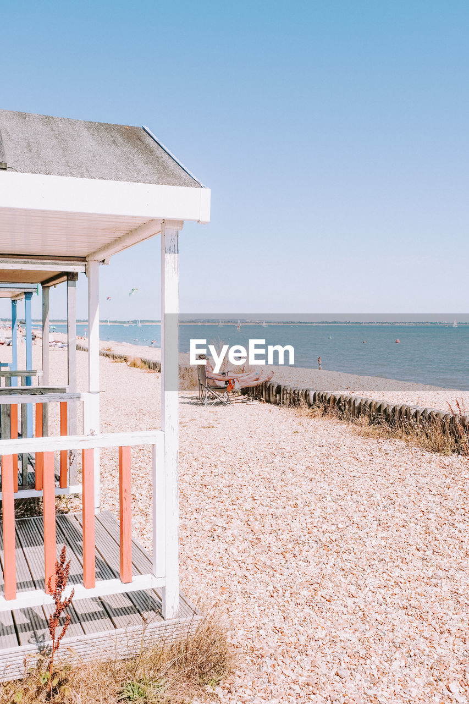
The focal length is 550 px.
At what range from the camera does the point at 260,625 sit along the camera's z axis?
3.37 meters

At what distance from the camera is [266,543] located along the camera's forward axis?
15.0 feet

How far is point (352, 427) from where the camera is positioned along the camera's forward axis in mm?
9117

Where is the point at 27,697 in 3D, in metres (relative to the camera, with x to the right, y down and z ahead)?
(-0.92, 1.55, 2.44)

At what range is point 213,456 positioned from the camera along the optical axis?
24.9ft

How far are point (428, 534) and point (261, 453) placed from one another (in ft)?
10.6

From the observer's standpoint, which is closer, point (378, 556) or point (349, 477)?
point (378, 556)

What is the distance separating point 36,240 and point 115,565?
226 cm

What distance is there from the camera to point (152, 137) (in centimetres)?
355

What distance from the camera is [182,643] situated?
290cm

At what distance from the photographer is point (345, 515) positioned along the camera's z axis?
17.2ft

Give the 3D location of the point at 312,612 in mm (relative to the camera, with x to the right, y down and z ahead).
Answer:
(501, 1686, 3523)

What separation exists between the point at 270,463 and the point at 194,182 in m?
4.90

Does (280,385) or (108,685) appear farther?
(280,385)

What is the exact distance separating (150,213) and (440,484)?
194 inches

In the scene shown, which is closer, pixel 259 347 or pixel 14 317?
pixel 14 317

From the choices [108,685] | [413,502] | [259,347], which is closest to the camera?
[108,685]

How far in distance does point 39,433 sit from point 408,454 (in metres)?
4.83

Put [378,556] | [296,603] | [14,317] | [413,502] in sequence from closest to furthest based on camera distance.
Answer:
[296,603], [378,556], [413,502], [14,317]

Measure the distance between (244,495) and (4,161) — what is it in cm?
426

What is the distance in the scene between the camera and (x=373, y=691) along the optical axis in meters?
2.81

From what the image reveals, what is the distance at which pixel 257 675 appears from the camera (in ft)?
9.51

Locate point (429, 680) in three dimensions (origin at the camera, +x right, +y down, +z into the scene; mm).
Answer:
(1040, 1753, 2914)
